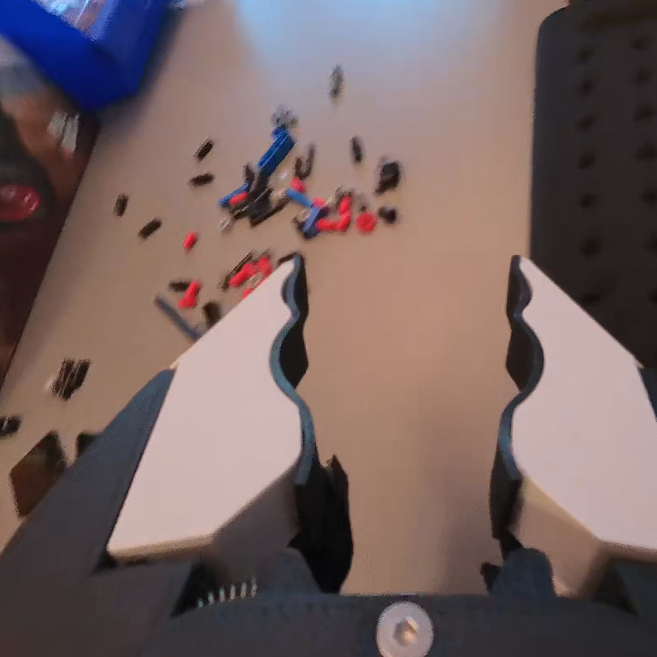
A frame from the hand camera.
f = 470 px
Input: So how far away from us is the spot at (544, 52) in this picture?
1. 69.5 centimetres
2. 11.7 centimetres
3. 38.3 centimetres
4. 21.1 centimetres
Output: 4. 21.1 centimetres
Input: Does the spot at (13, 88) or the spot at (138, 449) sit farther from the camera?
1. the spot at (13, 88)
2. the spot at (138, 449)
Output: 1. the spot at (13, 88)
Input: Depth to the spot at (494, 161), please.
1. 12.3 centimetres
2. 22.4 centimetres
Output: 2. 22.4 centimetres
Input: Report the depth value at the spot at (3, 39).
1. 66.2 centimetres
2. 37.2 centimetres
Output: 2. 37.2 centimetres
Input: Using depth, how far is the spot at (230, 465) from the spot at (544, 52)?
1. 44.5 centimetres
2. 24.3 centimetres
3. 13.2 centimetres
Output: 2. 24.3 centimetres
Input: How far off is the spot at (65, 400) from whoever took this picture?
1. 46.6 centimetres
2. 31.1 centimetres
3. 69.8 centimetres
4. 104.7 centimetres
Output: 2. 31.1 centimetres
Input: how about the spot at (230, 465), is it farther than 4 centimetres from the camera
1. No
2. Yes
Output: 2. Yes
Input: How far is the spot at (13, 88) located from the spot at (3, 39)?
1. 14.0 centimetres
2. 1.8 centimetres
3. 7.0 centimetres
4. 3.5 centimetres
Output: 4. 3.5 centimetres
